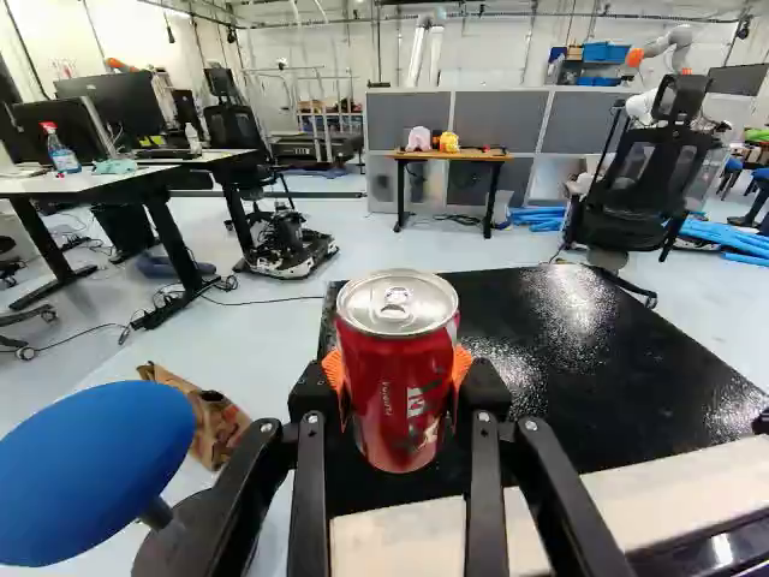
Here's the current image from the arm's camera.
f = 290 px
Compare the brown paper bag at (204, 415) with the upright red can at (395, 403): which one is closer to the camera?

Closer: the upright red can

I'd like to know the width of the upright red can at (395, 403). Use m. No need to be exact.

About 0.05 metres.

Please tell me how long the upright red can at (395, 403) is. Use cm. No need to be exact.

My estimate is 11 centimetres.

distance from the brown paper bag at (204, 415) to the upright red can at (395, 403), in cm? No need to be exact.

About 100 centimetres, straight-line.

